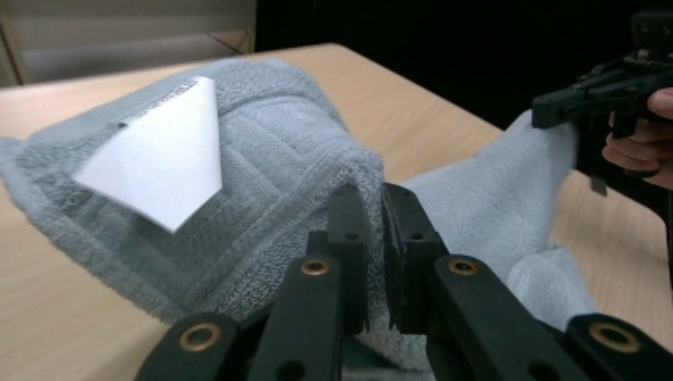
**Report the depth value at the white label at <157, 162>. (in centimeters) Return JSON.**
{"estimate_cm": 9.6}

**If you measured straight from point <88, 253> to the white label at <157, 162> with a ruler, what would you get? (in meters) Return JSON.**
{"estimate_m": 0.038}

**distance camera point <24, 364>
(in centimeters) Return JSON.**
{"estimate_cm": 17.6}

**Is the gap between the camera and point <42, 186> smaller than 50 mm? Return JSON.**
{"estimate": false}

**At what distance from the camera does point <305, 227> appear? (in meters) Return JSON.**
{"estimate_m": 0.114}

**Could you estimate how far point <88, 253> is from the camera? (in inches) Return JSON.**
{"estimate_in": 4.1}

